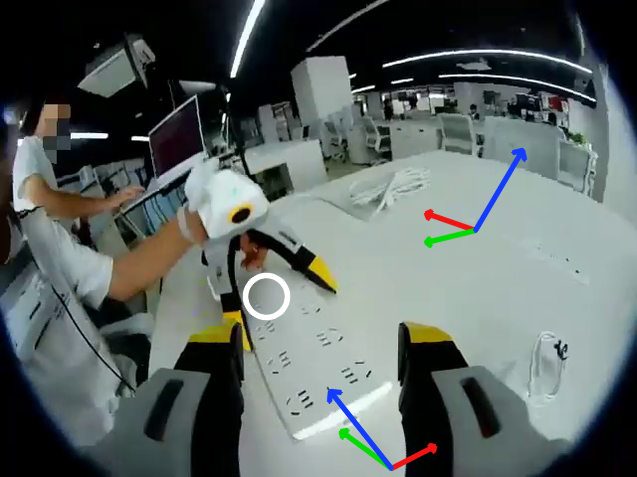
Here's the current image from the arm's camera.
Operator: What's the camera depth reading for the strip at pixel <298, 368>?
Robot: 173 mm
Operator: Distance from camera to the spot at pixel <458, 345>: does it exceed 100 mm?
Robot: yes
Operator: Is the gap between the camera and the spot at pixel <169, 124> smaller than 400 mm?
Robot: no
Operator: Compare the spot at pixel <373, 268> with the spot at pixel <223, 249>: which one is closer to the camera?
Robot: the spot at pixel <223, 249>
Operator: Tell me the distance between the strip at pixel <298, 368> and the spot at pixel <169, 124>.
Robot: 939 mm
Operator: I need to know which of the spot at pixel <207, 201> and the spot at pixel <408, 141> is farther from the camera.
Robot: the spot at pixel <408, 141>
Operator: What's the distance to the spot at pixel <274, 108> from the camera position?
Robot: 4890 mm
